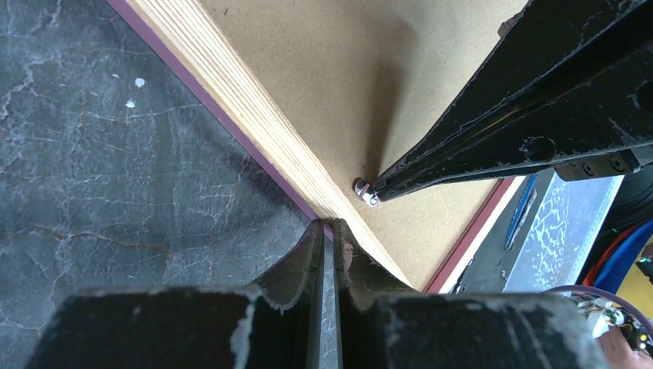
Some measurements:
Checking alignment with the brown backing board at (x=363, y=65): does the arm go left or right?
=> right
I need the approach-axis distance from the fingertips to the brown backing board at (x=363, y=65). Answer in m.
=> 0.053m
